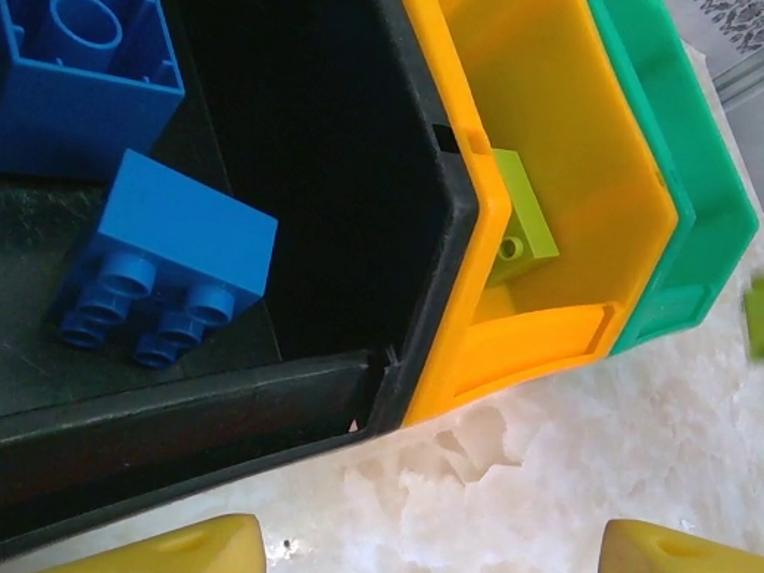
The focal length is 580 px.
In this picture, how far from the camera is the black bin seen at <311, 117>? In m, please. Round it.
0.15
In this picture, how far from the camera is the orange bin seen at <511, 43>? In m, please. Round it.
0.24
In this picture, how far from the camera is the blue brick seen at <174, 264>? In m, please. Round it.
0.11
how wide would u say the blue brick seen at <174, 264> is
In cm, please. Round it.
3
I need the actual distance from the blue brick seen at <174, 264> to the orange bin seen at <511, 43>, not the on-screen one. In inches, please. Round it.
8
